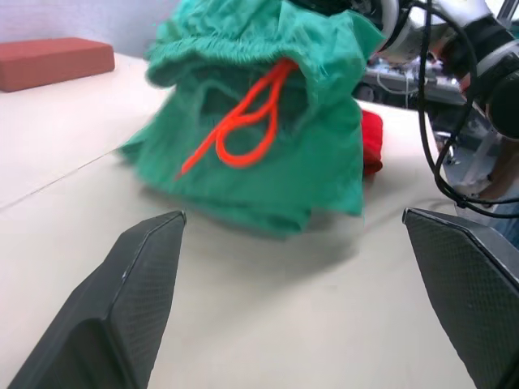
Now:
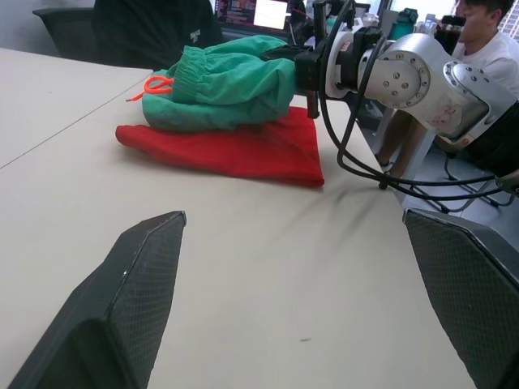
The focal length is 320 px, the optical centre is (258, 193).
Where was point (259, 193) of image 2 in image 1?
hidden
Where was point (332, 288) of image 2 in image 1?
[370, 256]
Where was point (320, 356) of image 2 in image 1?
[346, 296]
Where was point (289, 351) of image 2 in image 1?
[321, 287]
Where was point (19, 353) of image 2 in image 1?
hidden
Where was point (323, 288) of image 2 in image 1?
[361, 254]
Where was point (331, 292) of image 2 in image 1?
[367, 259]
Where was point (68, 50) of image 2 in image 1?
hidden
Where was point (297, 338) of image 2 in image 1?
[330, 281]
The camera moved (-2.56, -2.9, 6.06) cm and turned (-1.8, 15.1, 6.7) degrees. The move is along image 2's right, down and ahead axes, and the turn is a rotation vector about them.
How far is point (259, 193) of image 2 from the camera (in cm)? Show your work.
In image 1: hidden, so can't triangulate
Depth by eye: about 31.4 cm
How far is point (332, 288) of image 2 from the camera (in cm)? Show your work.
In image 1: (370, 256)
Lens distortion: small
Without the rotation = (370, 256) rotated by (1.8, -15.1, -6.7) degrees = (287, 234)
Disparity in y = 234 - 288 = -54 px
Pixels from centre = 234 - 193 = 41 px
Depth = (focal length * move down - pixels from centre * move ahead) / disparity = (320 * (-2.9) - 41 * 6.06) / (-54) = (-928 - 248.46) / (-54) = -1176.46 / (-54) = 21.8 cm
